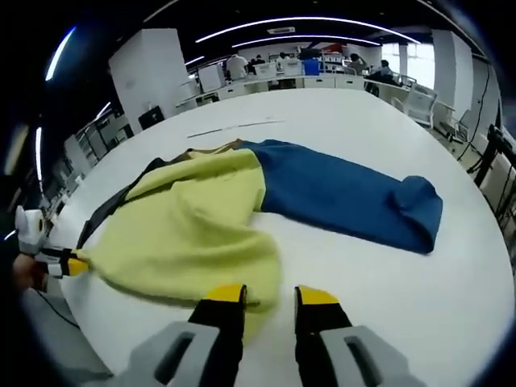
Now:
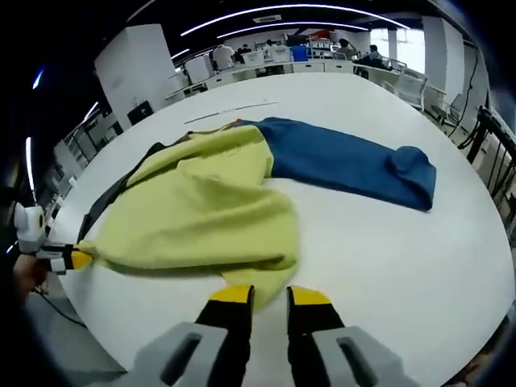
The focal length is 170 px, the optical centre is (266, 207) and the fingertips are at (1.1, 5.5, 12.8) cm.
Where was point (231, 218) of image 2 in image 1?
[214, 257]
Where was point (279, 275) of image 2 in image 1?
[257, 317]
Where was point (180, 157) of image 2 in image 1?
[176, 178]
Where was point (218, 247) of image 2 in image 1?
[199, 284]
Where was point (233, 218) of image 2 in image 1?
[216, 257]
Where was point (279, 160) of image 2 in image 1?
[271, 192]
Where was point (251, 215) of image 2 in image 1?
[233, 256]
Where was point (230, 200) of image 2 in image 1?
[213, 238]
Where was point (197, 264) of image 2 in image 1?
[182, 297]
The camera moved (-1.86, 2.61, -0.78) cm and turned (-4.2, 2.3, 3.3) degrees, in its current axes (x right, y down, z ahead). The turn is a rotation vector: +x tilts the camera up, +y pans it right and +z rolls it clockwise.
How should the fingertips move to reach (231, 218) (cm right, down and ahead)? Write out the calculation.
Match in image 1: (214, 257)
Lens distortion: too large to triangulate
Estimated depth ~ 15.5 cm
Right of the camera = (x - centre x) * depth / focal length = (231 - 266) * 15.5 / 170 = -3.2 cm
Down from the camera = (y - centre y) * depth / focal length = (218 - 207) * 15.5 / 170 = 1.0 cm
From the fingertips = (right, down, depth) - fingertips = (-3.2, 1.0, 15.5) - (1.1, 5.5, 12.8) = (-4.3, -4.5, 2.7) cm
Between the fingers? no
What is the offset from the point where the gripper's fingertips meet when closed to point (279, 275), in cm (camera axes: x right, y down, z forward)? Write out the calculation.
Match in image 1: (257, 317)
Lens distortion: too large to triangulate
Estimated depth ~ 12.4 cm
Right of the camera ~ 1.0 cm
Down from the camera ~ 5.3 cm
From the fingertips = (right, down, depth) - fingertips = (1.0, 5.3, 12.4) - (1.1, 5.5, 12.8) = (-0.1, -0.2, -0.4) cm
Between the fingers? yes
